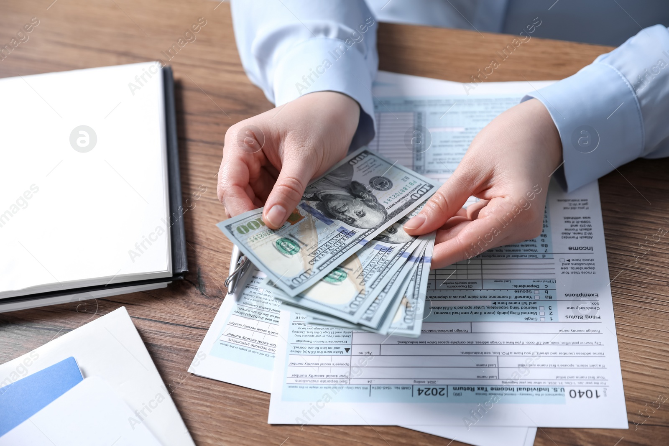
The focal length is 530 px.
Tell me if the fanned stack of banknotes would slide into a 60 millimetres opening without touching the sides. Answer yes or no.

No.

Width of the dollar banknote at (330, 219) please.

75 millimetres.

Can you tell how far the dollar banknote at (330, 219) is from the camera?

366 millimetres.

